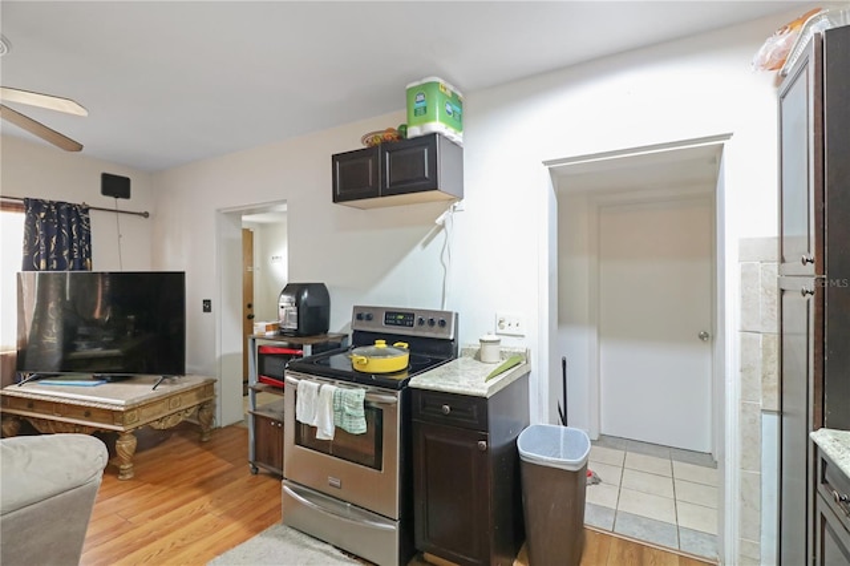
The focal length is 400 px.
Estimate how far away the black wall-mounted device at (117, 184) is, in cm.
366.2
